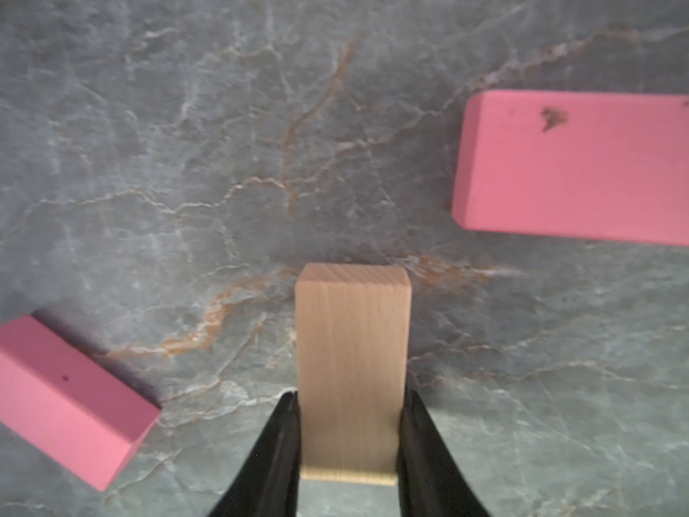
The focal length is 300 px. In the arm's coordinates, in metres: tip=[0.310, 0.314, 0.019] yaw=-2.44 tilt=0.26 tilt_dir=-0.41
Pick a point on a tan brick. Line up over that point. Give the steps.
Tan brick: pixel (352, 343)
Where the gripper would land: (345, 414)
Offset right in the picture ≈ 0.003 m
Offset up in the picture ≈ 0.030 m
Picture right, in the arm's axes = (cos(yaw), sin(yaw)) = (cos(-2.44), sin(-2.44)) = (-0.764, -0.645)
Picture up, in the arm's axes = (-sin(yaw), cos(yaw)) = (0.645, -0.764)
Move = offset right × picture right + offset up × picture up = 0.003 × (-0.764, -0.645) + 0.030 × (0.645, -0.764) = (0.017, -0.025) m
Target = tip + move = (0.310, 0.314) + (0.017, -0.025) = (0.327, 0.289) m
Length of the move = √(0.017² + (-0.025)²) = 0.030 m
Already lined up (within 0.02 m)? 0.030 ≥ 0.02, so no
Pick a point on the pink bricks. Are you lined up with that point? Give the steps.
Pink bricks: pixel (609, 167)
Where the gripper would land: (345, 414)
Offset right in the picture ≈ 0.058 m
Offset up in the picture ≈ 0.072 m
Picture right, in the arm's axes = (cos(yaw), sin(yaw)) = (cos(-2.44), sin(-2.44)) = (-0.764, -0.645)
Picture up, in the arm's axes = (-sin(yaw), cos(yaw)) = (0.645, -0.764)
Move = offset right × picture right + offset up × picture up = 0.058 × (-0.764, -0.645) + 0.072 × (0.645, -0.764) = (0.002, -0.092) m
Target = tip + move = (0.310, 0.314) + (0.002, -0.092) = (0.312, 0.222) m
Length of the move = √(0.002² + (-0.092)²) = 0.092 m
Lined up (within 0.02 m)? 0.092 ≥ 0.02, so no
